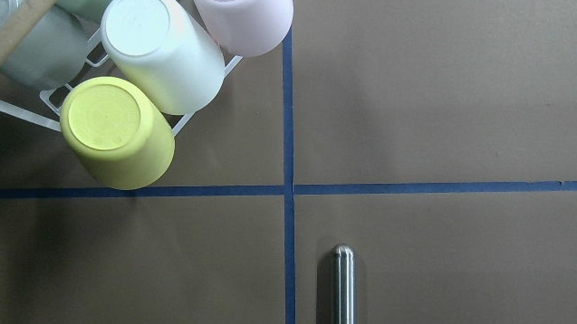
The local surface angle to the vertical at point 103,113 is 78 degrees.
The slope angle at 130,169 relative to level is 81 degrees.
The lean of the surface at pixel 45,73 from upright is 5 degrees.
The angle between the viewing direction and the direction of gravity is 8 degrees.
